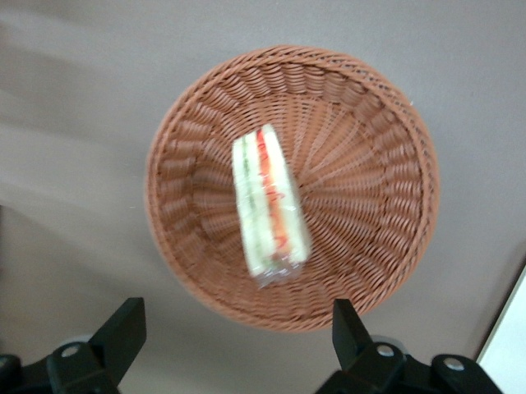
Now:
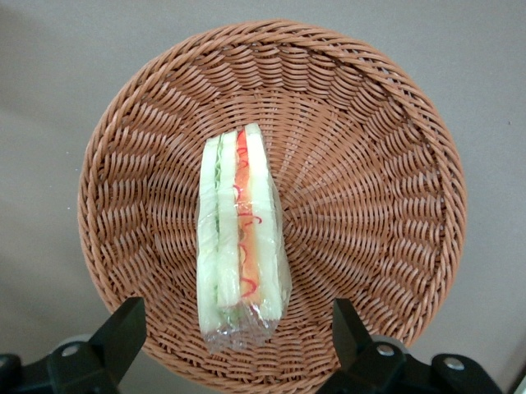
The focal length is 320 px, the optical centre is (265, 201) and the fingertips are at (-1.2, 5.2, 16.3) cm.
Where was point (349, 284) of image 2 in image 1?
[357, 238]
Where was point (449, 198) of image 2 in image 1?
[422, 162]
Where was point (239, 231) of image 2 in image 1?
[268, 205]
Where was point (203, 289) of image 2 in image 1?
[249, 247]
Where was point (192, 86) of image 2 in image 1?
[218, 102]
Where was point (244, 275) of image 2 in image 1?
[276, 234]
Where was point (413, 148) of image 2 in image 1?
[392, 127]
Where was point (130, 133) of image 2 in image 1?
[177, 144]
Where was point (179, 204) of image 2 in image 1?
[216, 193]
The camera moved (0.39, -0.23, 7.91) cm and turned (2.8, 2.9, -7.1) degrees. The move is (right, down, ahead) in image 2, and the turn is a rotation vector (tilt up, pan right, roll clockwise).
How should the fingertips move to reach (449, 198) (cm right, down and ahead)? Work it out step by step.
Match in image 1: (422, 162)
Lens distortion: small
Without the rotation = (422, 162) rotated by (-2.8, -2.9, 7.1) degrees = (404, 197)
Shift in x = 404 - 449 = -45 px
Pixels from centre = 404 - 265 = 139 px
Depth = (focal length * move right - pixels from centre * move ahead) / shift = (320 * 0.39 - 139 * 7.91) / (-45) = (124.8 - 1099.49) / (-45) = -974.69 / (-45) = 21.7 cm
Right of the camera = (x - centre x) * depth / focal length = (449 - 265) * 21.7 / 320 = 12.5 cm
Down from the camera = (y - centre y) * depth / focal length = (198 - 201) * 21.7 / 320 = -0.2 cm
From the fingertips = (right, down, depth) - fingertips = (12.5, -0.2, 21.7) - (-1.2, 5.2, 16.3) = (13.7, -5.4, 5.4) cm
Between the fingers? no
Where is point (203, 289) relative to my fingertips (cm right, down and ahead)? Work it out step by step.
Match in image 1: (249, 247)
Lens distortion: small
Without the rotation = (249, 247) rotated by (-2.8, -2.9, 7.1) degrees = (226, 260)
Shift in y = 260 - 289 = -29 px
Pixels from centre = 260 - 201 = 59 px
Depth = (focal length * move down - pixels from centre * move ahead) / shift = (320 * (-0.23) - 59 * 7.91) / (-29) = (-73.6 - 466.69) / (-29) = -540.29 / (-29) = 18.6 cm
Right of the camera = (x - centre x) * depth / focal length = (203 - 265) * 18.6 / 320 = -3.6 cm
Down from the camera = (y - centre y) * depth / focal length = (289 - 201) * 18.6 / 320 = 5.1 cm
From the fingertips = (right, down, depth) - fingertips = (-3.6, 5.1, 18.6) - (-1.2, 5.2, 16.3) = (-2.4, -0.1, 2.3) cm
Between the fingers? no
